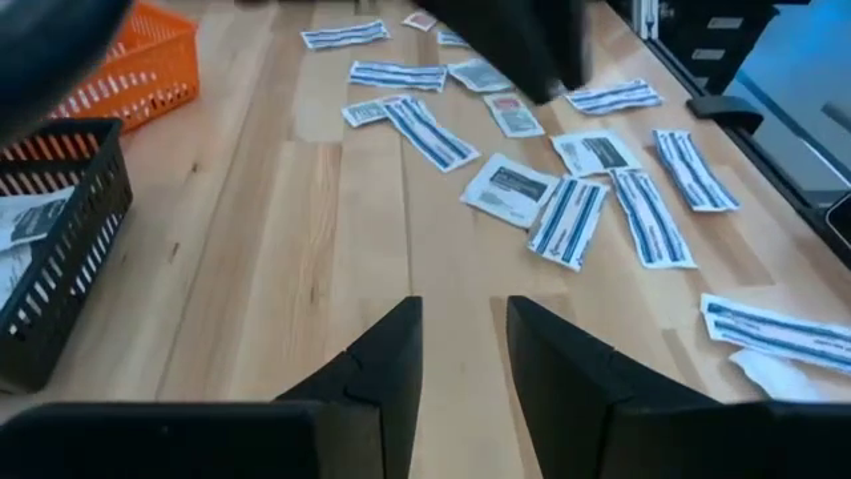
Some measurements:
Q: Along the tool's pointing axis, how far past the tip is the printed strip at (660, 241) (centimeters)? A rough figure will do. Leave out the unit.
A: 16
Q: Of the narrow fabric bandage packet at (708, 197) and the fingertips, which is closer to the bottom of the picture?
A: the fingertips
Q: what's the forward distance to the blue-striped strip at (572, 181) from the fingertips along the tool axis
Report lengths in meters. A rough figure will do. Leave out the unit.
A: 0.21
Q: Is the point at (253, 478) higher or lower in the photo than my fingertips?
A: lower
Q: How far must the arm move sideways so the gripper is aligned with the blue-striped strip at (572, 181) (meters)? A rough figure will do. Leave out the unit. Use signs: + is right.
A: +0.09
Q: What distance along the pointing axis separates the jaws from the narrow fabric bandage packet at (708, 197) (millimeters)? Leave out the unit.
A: 201
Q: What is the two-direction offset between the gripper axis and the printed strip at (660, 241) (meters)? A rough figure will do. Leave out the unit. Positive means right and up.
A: [+0.14, -0.04]
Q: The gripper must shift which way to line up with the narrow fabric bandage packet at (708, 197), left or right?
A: right
